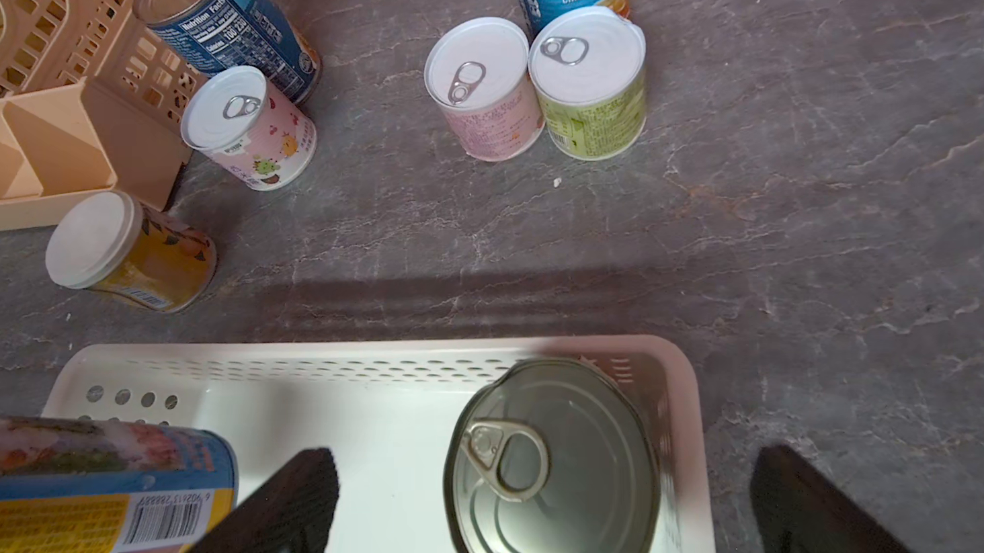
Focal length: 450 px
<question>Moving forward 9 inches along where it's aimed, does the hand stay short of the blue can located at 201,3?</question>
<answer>Yes</answer>
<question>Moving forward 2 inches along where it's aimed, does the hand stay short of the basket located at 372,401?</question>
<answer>Yes</answer>
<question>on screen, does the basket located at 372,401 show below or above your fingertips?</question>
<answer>Above</answer>
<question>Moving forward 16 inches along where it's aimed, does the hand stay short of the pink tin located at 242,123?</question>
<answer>No</answer>
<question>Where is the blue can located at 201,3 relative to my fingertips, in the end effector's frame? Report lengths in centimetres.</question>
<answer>Left by 24.9 centimetres / up by 7.1 centimetres / forward by 29.9 centimetres</answer>
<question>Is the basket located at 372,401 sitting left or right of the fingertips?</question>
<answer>Left</answer>
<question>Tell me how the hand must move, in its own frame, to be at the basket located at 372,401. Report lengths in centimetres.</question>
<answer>Left by 10.7 centimetres / down by 13.9 centimetres / forward by 14.7 centimetres</answer>
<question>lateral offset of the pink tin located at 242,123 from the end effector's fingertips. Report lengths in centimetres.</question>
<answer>Left by 22.5 centimetres</answer>
